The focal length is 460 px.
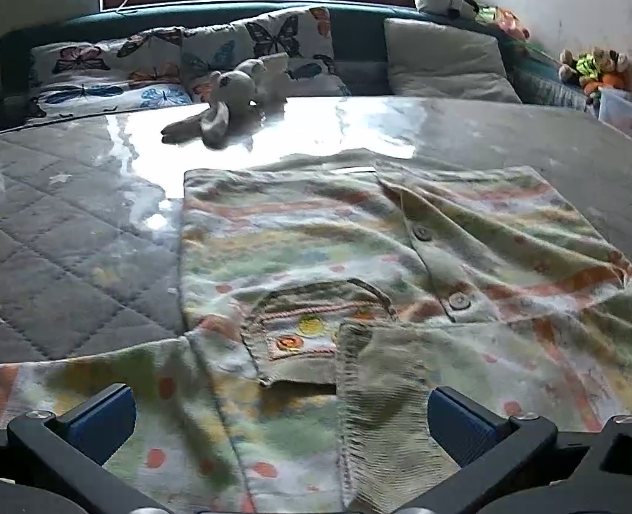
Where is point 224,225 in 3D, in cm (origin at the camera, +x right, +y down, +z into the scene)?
(-6.1, -2.1, 30.2)

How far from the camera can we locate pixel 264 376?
0.193 m

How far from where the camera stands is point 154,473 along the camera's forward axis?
0.152 meters

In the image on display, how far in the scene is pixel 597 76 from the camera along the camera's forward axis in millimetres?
1589

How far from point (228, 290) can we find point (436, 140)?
327 millimetres

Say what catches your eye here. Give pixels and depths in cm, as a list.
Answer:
- quilted mattress (5, 246): 26.7 cm
- pastel-striped buttoned shirt (342, 277): 26.6 cm

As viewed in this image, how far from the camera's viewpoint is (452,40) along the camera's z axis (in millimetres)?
1773

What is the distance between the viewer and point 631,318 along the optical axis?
23.9 centimetres

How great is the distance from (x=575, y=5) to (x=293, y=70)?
4.727 feet

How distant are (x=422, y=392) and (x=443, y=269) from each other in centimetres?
10.7

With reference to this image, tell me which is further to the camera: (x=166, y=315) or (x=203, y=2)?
(x=203, y=2)

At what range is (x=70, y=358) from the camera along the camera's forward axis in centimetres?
19.7

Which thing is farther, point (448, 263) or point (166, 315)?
point (448, 263)

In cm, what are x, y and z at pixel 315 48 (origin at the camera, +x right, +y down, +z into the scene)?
(0.9, -81.6, 165.4)

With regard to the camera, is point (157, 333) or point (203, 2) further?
point (203, 2)

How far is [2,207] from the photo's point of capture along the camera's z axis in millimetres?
311

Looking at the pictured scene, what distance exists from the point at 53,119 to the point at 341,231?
133.1cm

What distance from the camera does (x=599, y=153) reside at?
540 mm
